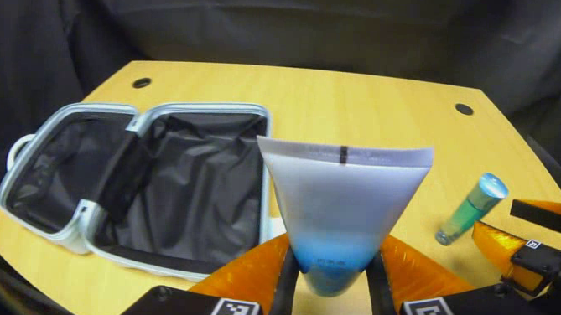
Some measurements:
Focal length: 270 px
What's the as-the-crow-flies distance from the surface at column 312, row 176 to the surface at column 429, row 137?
About 50.2 centimetres

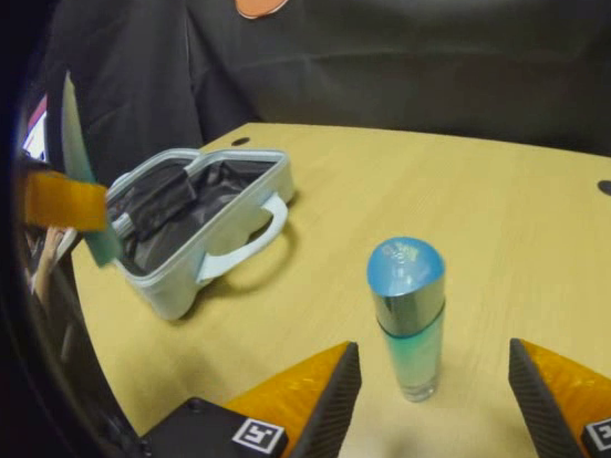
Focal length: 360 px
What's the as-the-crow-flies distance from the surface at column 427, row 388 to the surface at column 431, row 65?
About 61.2 centimetres

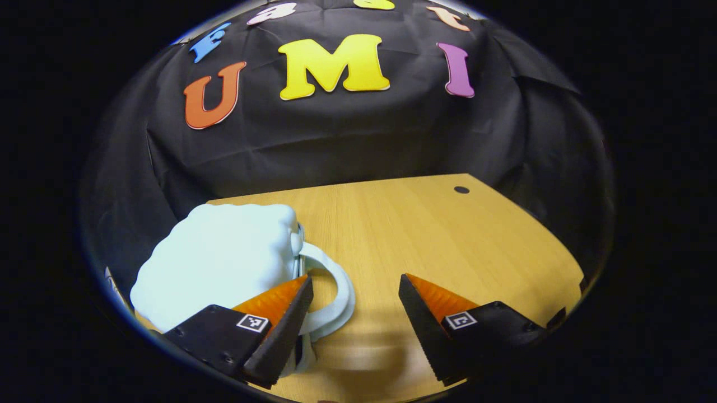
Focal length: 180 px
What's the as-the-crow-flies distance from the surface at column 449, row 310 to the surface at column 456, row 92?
About 71.7 centimetres

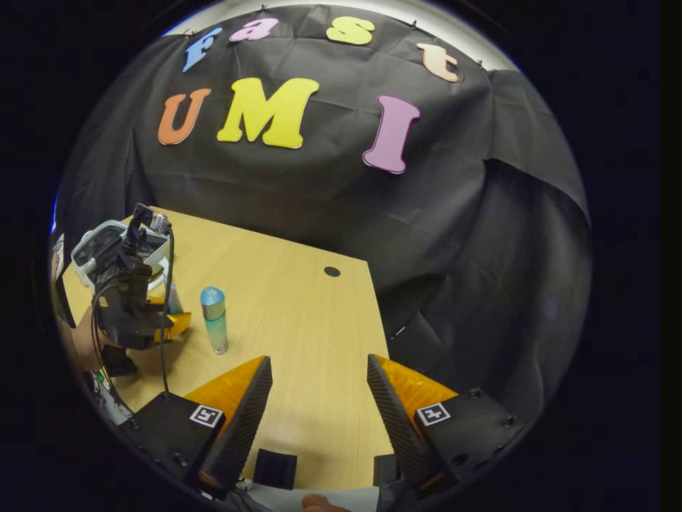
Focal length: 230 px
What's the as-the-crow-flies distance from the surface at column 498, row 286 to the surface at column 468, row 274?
About 15.1 centimetres

